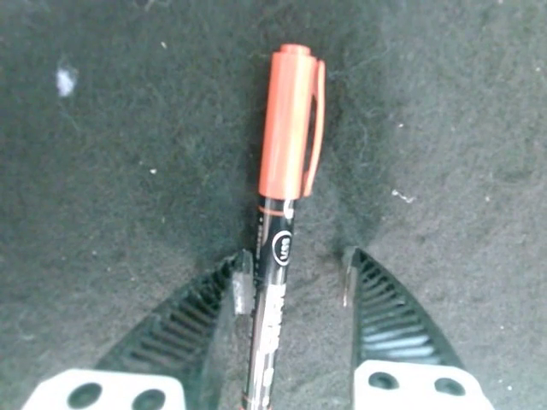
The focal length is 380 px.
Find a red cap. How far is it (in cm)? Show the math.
Pixel: (297, 76)
Edge pixels: (286, 199), (302, 45)
Size in pixels = √((302 - 286)² + (199 - 45)²) = 155 px
True size ≈ 4.3 cm
Distance from the camera = focal length · true size / size in pixels = 380 · 4.3 / 155 = 10.5 cm
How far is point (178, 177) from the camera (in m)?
0.117
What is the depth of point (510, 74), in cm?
12.8
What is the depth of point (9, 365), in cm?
12.3
